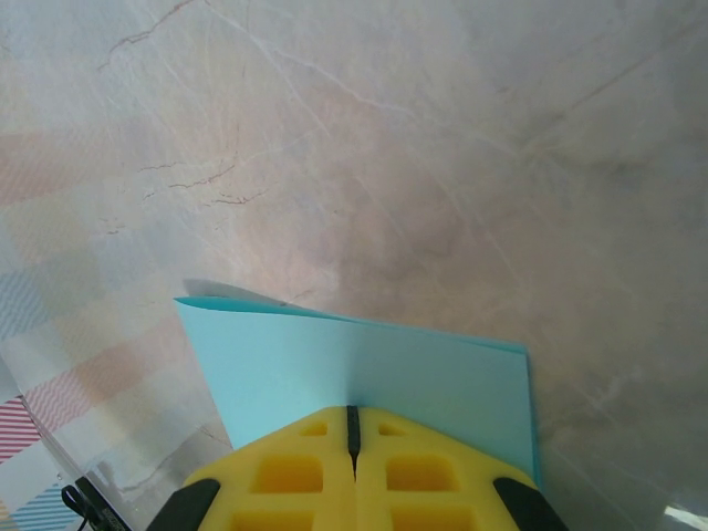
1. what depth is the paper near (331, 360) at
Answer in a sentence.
Its depth is about 90 mm.
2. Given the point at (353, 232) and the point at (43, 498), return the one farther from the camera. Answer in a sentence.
The point at (43, 498) is further away.
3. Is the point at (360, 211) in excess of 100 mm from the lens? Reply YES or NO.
NO
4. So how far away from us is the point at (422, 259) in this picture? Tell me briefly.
66 mm or so.
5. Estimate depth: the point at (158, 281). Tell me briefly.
About 133 mm.
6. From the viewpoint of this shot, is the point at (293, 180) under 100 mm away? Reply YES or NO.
YES
